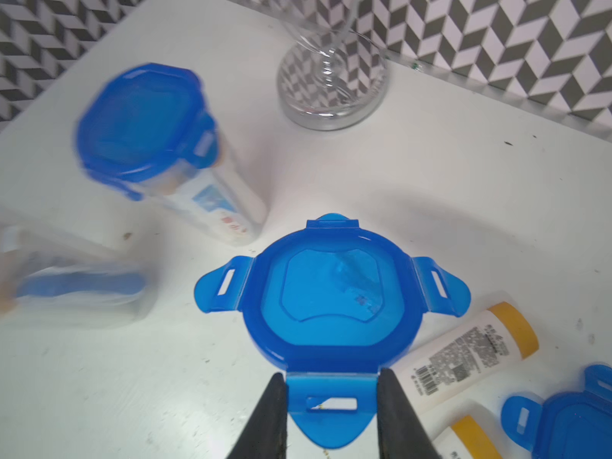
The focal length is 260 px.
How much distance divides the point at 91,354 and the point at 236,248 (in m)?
0.180

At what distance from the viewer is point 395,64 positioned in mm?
365

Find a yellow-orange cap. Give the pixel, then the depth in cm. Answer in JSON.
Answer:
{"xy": [515, 331], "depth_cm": 20.0}

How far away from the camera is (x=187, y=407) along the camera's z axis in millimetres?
239

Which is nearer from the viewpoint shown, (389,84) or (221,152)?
(221,152)

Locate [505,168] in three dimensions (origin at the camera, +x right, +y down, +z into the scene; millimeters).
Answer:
(222, -64, 278)

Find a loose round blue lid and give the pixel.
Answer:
(331, 293)

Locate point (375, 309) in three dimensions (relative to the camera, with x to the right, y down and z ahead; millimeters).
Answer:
(31, 33, 110)

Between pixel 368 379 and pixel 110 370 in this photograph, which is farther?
pixel 110 370

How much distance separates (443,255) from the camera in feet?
0.825

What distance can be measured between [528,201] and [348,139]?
204 millimetres

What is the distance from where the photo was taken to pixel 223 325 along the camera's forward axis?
26.2 centimetres

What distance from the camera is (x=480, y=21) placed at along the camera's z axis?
0.278m

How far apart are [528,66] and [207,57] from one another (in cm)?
43.2

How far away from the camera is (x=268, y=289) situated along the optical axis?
117 millimetres

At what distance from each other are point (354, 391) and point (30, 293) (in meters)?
0.244

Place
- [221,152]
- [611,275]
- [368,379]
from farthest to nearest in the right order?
[611,275]
[221,152]
[368,379]

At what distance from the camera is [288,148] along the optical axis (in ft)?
1.086

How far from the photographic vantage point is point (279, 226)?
0.959ft
